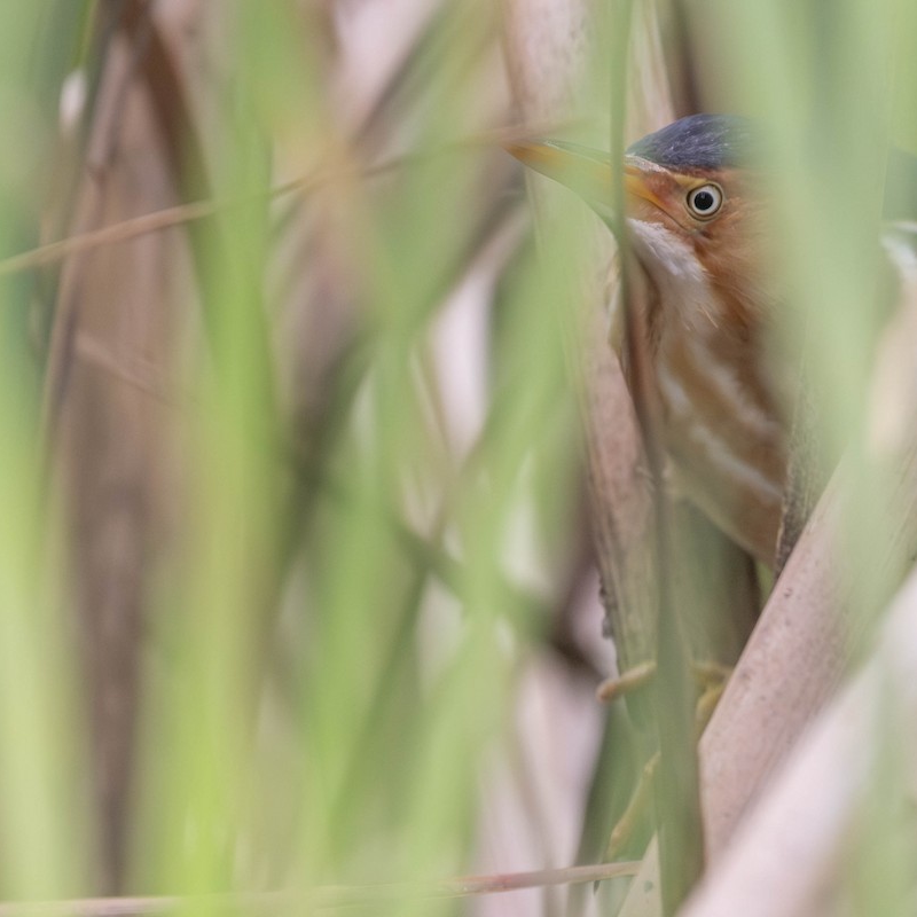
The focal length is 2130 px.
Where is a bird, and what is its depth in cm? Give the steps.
Location: (718, 303)
Edge pixels: (694, 117), (763, 563)
Apparent span = √((763 - 694)² + (563 - 117)²) = 451 px
Physical span ≈ 13.0 cm
Distance from the camera = focal length · physical span / apparent span = 2130 · 13.0 / 451 = 61.4 cm
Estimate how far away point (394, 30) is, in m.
0.58
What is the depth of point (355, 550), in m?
0.42
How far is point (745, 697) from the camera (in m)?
0.39
